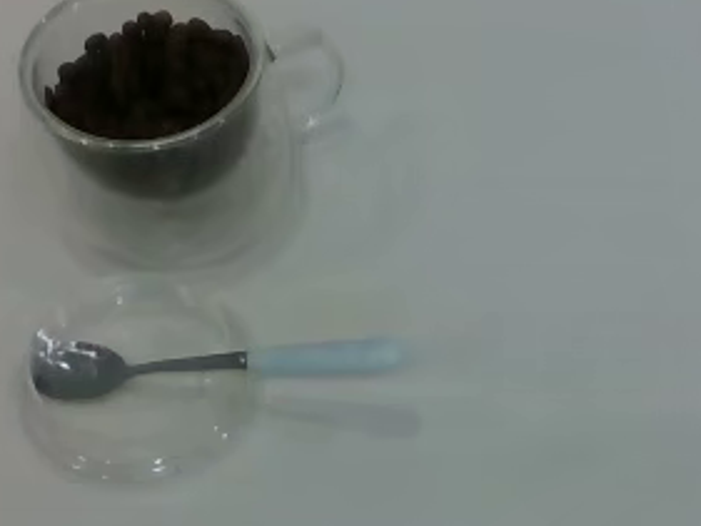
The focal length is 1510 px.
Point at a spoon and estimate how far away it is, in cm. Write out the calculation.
Pixel: (73, 370)
Edge pixels: (31, 368), (390, 368)
Span in pixels = 390 − 31 = 359 px
Actual span ≈ 13.2 cm
Distance = focal length × actual span ÷ span in pixels = 1510 × 13.2 ÷ 359 = 55.5 cm
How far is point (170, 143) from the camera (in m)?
0.53
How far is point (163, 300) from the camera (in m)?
0.58
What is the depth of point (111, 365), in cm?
56.8
